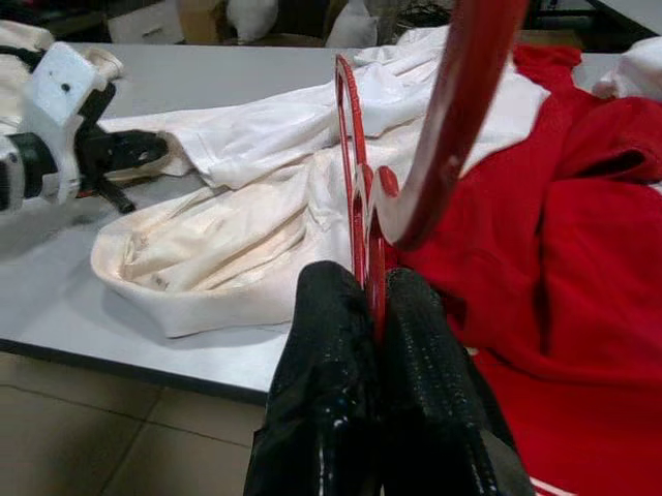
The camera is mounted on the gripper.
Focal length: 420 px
Between the spot at column 504, row 196 and the spot at column 102, row 183, what's closest to the camera?
the spot at column 504, row 196
How far is the spot at column 227, row 359 from me, looking through this camera, in mm?
about 247mm
In this image, is the spot at column 235, row 306 over 400mm away from the camera?
no
What's the z-distance of the spot at column 504, row 383 from the camera, in mm?
about 215mm
Give the depth of the spot at column 624, row 385 relative to the camera. Answer in mm.
about 198mm
Estimate how far from the lens the spot at column 576, row 371 is. Answer in mm.
about 205mm
Tell me the distance between the spot at column 624, row 385 and the spot at column 235, row 306. Answer in mm.
about 210mm
